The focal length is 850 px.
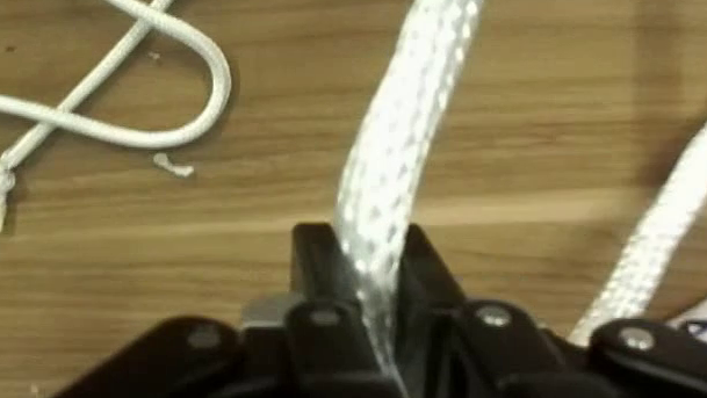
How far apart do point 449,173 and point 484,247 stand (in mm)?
33

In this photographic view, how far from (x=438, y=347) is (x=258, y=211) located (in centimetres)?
21.0

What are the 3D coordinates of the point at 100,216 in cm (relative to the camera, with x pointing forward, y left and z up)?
(33.7, 10.3, -0.7)

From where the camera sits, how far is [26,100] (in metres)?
0.33

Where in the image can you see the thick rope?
(444, 9)

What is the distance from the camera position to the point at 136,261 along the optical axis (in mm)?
342

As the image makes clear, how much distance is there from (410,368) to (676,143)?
232 millimetres

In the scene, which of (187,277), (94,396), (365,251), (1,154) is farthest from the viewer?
(187,277)

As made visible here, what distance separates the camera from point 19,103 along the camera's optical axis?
31.3 cm

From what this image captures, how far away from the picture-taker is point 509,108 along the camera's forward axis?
13.39 inches

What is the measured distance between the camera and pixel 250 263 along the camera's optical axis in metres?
0.35

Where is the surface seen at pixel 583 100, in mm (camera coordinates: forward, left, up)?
(341, -85, 38)

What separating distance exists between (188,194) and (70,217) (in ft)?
0.17

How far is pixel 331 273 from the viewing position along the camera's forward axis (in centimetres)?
14.8

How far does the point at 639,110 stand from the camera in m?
0.34

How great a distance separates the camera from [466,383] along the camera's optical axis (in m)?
0.12

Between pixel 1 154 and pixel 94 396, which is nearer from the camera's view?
pixel 94 396

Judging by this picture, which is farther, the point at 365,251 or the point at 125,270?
the point at 125,270
